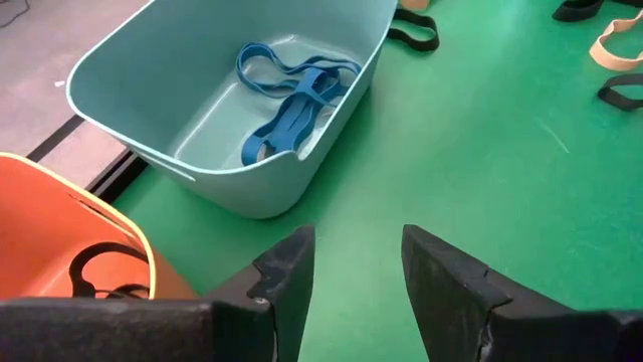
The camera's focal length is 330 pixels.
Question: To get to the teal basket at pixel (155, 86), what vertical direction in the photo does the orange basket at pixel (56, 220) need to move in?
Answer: up

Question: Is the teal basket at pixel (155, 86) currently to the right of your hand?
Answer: No

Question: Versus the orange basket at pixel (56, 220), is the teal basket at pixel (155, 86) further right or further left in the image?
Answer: right

